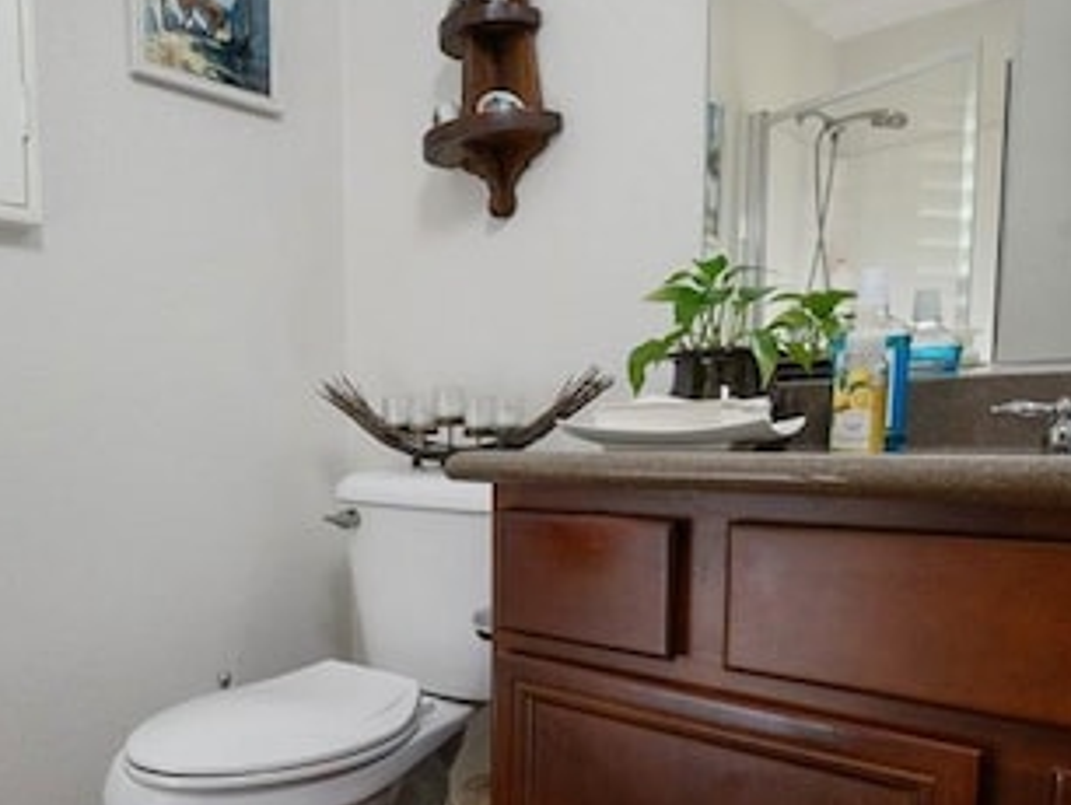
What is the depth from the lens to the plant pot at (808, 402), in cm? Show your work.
Opposite edges: (818, 361), (818, 450)
Real span parallel to the image plane ≈ 12.8 cm
Apparent span = 450 - 361 = 89 px
Focal length ≈ 910 px
Distance = focal length · real span / apparent span = 910 · 12.8 / 89 = 130.9 cm
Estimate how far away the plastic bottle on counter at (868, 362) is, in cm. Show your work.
Opposite edges: (880, 271), (865, 454)
Real span parallel to the image plane ≈ 23.4 cm
Apparent span = √((880 - 865)² + (454 - 271)²) = 184 px
Distance = focal length · real span / apparent span = 910 · 23.4 / 184 = 115.7 cm
